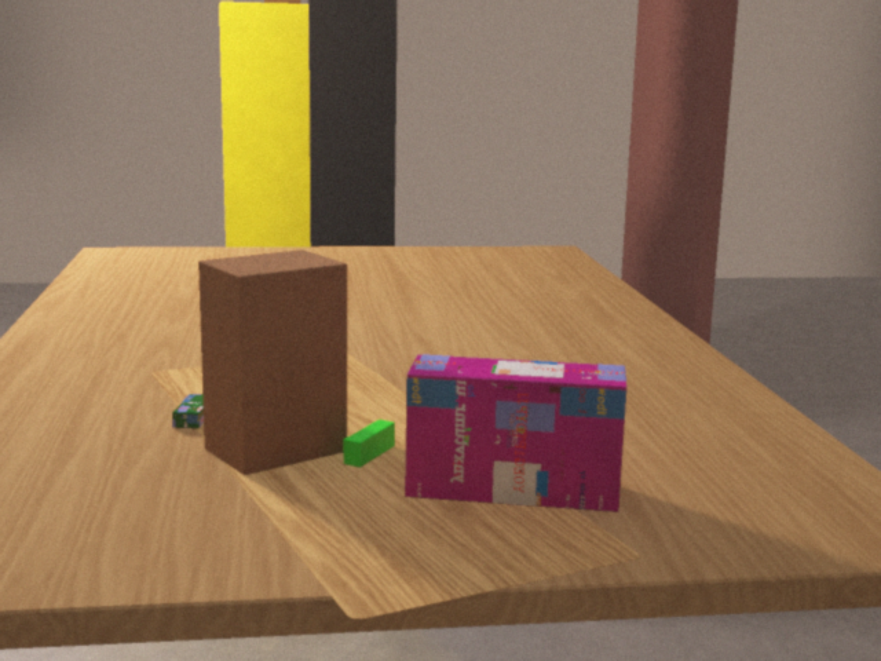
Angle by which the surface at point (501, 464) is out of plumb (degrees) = 0
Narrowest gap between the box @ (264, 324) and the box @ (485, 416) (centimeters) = 8.0
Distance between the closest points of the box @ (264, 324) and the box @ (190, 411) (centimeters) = 5.5
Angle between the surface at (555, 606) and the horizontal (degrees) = 90
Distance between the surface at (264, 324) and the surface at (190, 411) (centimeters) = 18.9
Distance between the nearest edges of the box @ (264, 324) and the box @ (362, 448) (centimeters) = 1.4
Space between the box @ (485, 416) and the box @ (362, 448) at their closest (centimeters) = 4.7
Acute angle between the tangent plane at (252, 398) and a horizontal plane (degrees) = 90
